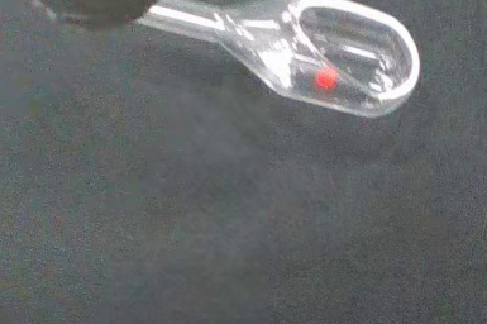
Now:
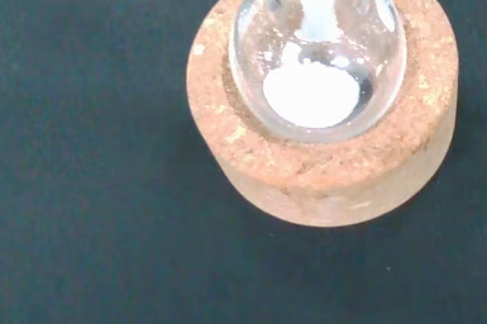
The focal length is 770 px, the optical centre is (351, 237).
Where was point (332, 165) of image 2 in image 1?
out of view
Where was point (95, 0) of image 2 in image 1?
out of view
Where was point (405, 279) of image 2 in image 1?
out of view
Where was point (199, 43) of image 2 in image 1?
out of view
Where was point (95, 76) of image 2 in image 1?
out of view
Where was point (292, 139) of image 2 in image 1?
out of view
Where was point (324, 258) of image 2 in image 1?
out of view
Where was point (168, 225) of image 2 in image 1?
out of view
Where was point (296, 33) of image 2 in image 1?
out of view
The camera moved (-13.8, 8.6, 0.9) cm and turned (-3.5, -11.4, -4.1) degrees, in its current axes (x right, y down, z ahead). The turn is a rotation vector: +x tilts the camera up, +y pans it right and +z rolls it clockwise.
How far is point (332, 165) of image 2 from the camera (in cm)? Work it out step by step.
In image 1: out of view, so can't triangulate
Depth by eye: about 21.2 cm
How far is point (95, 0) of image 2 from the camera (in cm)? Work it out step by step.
In image 1: out of view, so can't triangulate
Depth by eye: about 27.3 cm
